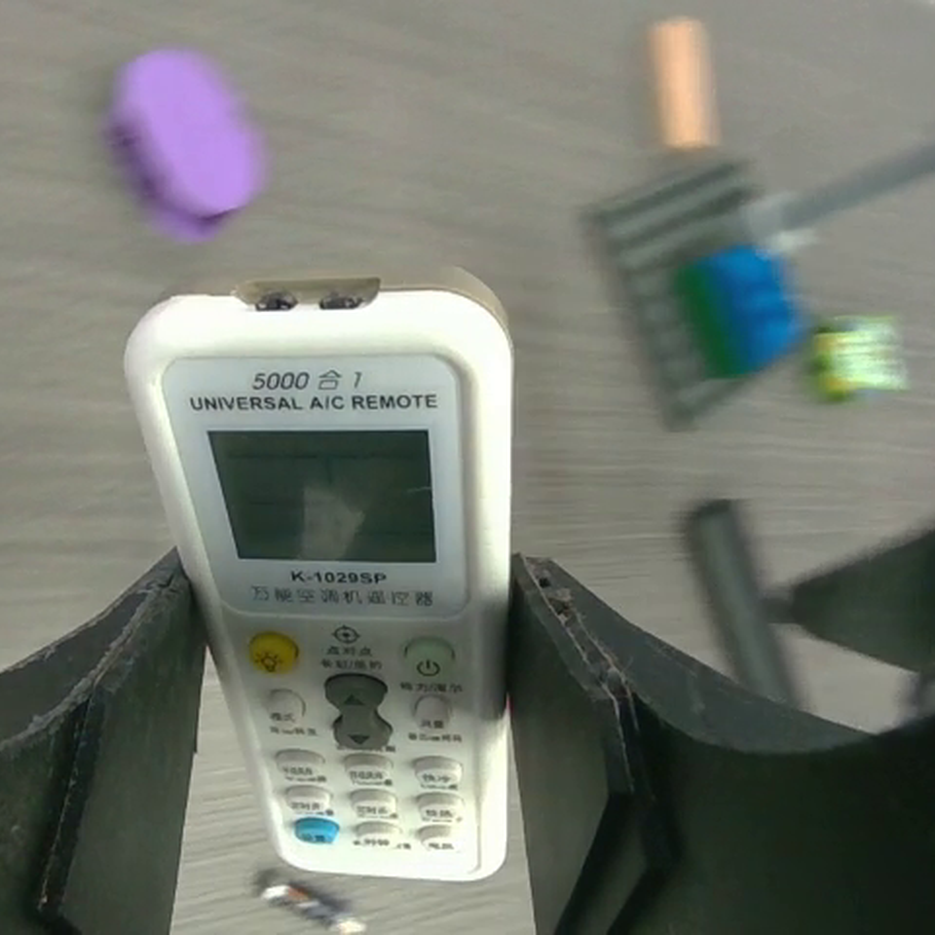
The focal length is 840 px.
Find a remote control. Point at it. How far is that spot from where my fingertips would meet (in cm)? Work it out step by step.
Where the fingertips would meet: pixel (367, 573), depth ≈ 14.9 cm
Remote control: pixel (320, 388), depth ≈ 10.4 cm
Ahead = object depth - fingertip depth = 10.4 - 14.9 = -4.5 cm
Right of the fingertips ≈ -0.5 cm
Down from the fingertips ≈ -2.8 cm
Distance = sqrt(ahead^2 + right^2 + down^2) = sqrt((-4.5)^2 + (-0.5)^2 + (-2.8)^2) = 5.3 cm
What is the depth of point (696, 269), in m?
0.442
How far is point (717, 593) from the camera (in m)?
0.450
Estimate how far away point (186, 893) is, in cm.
30.7
